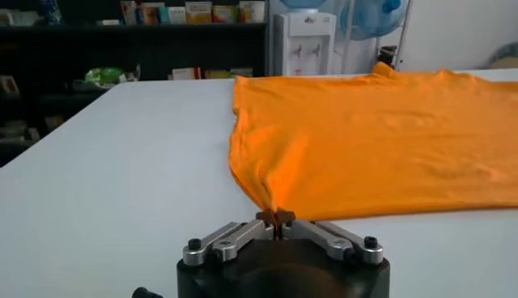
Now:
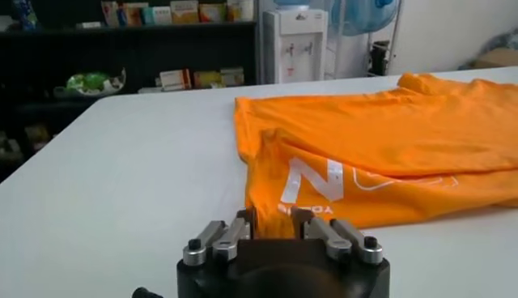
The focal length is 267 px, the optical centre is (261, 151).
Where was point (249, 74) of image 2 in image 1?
[258, 74]
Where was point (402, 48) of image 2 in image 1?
[410, 55]
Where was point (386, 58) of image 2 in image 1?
[393, 63]
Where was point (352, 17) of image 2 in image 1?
[360, 21]
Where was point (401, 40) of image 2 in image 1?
[408, 45]
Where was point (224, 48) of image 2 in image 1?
[235, 49]
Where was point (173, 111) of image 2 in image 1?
[182, 95]
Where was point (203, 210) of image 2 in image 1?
[201, 166]
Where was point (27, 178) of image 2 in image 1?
[56, 140]
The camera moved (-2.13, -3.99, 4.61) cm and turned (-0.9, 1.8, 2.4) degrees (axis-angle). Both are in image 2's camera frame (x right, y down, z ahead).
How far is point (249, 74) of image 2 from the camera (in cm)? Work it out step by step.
Same point in image 1: (258, 74)
Lens distortion: small
Without the rotation = (258, 74) rotated by (0.9, -1.8, -2.4) degrees = (246, 70)
Parallax in y = 70 − 74 = -4 px, too small to triangulate
Depth by eye ≈ 180.5 cm
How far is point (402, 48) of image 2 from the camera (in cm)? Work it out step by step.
Same point in image 1: (410, 55)
Lens distortion: small
Without the rotation = (410, 55) rotated by (0.9, -1.8, -2.4) degrees = (396, 46)
Parallax in x = 396 − 402 = -6 px, too small to triangulate
Depth by eye ≈ 194.2 cm
